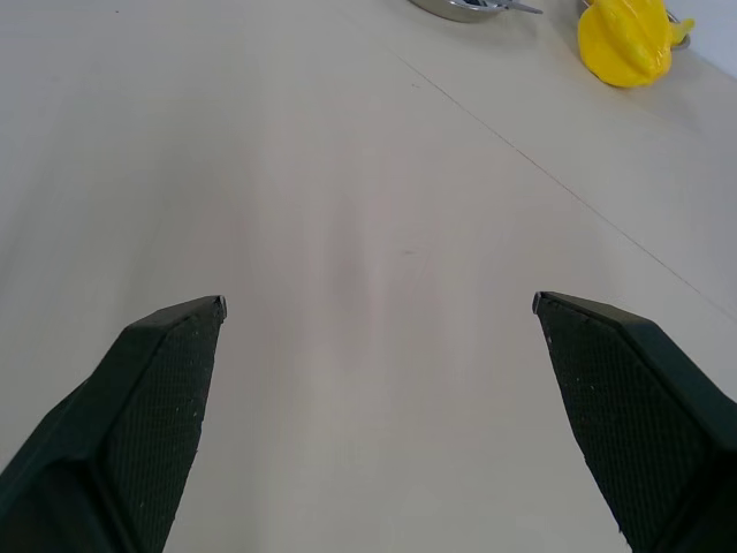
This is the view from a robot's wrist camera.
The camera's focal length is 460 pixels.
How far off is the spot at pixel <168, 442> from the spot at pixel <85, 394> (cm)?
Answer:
1.6cm
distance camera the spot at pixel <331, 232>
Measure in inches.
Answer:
9.8in
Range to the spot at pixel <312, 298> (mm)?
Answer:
223mm
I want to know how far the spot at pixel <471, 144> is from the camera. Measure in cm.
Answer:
33.3cm
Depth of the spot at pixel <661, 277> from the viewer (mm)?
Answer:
308mm
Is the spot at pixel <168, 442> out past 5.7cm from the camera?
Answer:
yep
